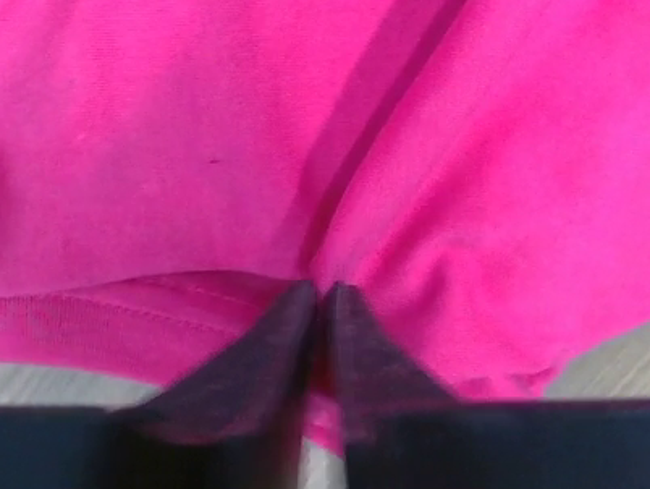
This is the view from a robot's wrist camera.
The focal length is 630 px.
- distance from camera to the spot at pixel (228, 73) (inches): 5.7
- the spot at pixel (178, 292) or the spot at pixel (278, 407) in front: spot at pixel (278, 407)
- the spot at pixel (416, 88) distance to camera (inches): 5.7
- the spot at pixel (278, 407)–the spot at pixel (524, 162) distance (inches): 4.0
- the spot at pixel (476, 67) distance from lens (inches): 5.5
- measured distance the spot at pixel (178, 292) to the spot at pixel (624, 327) (inches): 4.8
- viewer distance to the spot at pixel (624, 327) (inches): 6.9
- distance the spot at pixel (476, 67) to the spot at pixel (228, 73) (inches): 2.2
